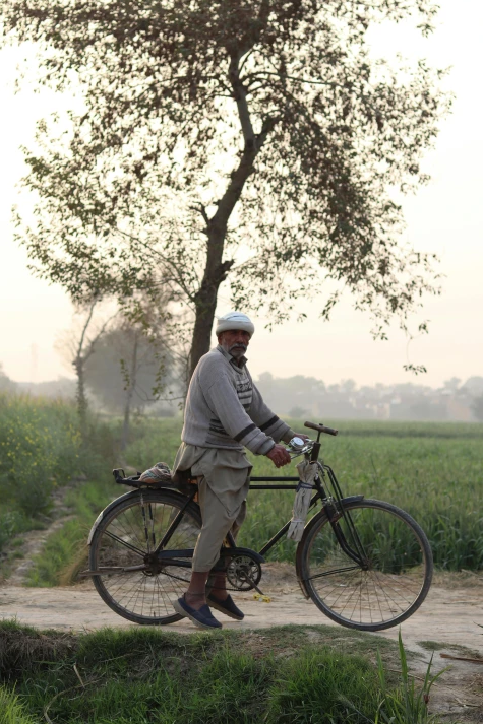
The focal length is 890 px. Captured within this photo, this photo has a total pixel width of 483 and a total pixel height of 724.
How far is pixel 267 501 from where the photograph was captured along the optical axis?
51.5 ft

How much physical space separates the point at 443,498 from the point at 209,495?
9050 mm

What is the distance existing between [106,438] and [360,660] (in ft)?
80.7

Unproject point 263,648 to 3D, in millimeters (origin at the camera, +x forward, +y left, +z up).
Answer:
(6269, -157, -2015)

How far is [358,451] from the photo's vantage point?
33.8 meters

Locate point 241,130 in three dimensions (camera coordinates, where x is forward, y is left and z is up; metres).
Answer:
(14.67, 0.00, 3.82)

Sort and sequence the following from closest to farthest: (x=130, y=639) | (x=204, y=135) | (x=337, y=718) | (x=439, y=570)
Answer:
(x=337, y=718), (x=130, y=639), (x=439, y=570), (x=204, y=135)

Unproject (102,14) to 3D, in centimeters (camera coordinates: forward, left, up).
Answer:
(1367, 214, 534)

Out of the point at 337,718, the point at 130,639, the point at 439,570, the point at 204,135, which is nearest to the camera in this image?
the point at 337,718

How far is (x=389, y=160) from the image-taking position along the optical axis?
14298mm

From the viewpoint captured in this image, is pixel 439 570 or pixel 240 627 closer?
pixel 240 627

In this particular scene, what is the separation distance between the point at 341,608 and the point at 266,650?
1.17m

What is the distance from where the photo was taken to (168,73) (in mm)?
14053

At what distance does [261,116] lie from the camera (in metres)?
14.8

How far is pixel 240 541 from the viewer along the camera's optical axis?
13.2m

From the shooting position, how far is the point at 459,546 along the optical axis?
43.0 feet

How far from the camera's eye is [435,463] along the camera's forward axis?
2577 cm

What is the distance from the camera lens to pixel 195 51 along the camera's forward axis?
13.5m

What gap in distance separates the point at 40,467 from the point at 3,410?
5.67m

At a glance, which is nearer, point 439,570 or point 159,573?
point 159,573

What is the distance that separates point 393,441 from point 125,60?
3615 centimetres

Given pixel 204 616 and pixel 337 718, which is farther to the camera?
pixel 204 616

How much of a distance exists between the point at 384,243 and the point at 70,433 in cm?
1552
